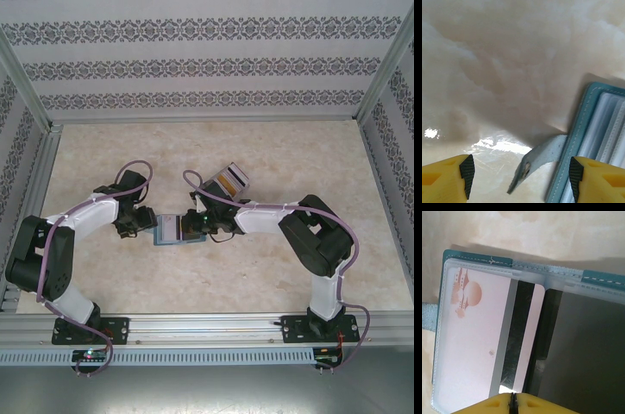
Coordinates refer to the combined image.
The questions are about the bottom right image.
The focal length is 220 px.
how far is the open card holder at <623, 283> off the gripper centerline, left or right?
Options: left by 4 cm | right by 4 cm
right by 4 cm
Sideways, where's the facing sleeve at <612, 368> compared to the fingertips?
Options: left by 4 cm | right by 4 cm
right by 4 cm
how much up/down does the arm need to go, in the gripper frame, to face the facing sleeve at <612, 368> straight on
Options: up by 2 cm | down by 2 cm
up by 2 cm
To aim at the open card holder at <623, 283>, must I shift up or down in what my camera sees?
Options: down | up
up
